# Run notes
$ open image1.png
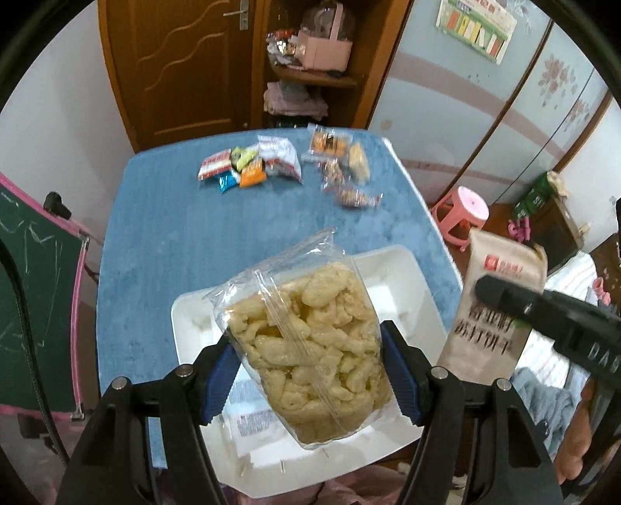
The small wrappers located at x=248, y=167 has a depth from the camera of 42 cm.
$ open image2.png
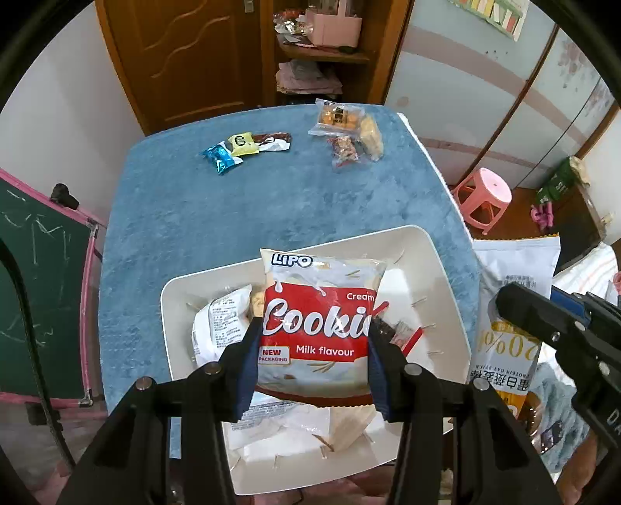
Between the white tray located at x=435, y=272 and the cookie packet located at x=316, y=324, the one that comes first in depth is the cookie packet.
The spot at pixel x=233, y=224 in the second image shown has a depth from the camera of 35 cm.
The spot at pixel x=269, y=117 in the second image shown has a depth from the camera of 45 cm.
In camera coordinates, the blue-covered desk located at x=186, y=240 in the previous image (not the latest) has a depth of 36 cm.
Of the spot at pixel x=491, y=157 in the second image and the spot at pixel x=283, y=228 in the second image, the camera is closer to the spot at pixel x=283, y=228 in the second image.
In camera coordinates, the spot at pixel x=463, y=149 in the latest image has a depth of 98 cm.
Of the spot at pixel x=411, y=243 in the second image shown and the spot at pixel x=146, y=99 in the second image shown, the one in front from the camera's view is the spot at pixel x=411, y=243 in the second image shown.
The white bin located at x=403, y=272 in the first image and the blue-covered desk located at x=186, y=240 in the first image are 35 cm apart.
